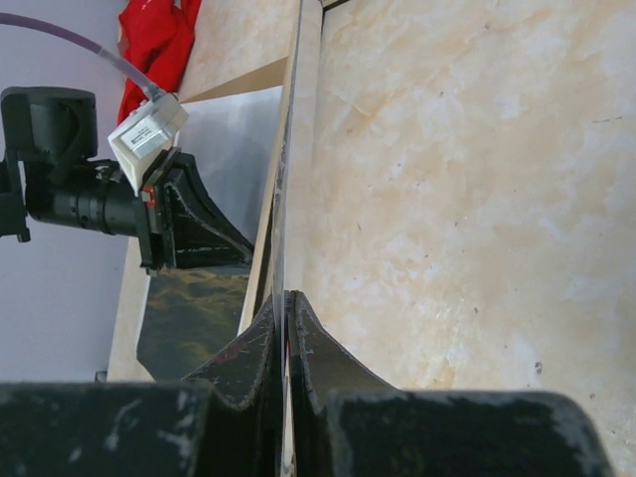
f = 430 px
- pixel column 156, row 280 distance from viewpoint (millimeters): 631
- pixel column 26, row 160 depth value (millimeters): 341
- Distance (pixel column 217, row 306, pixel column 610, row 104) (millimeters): 401
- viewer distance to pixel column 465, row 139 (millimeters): 276
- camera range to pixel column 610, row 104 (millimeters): 217
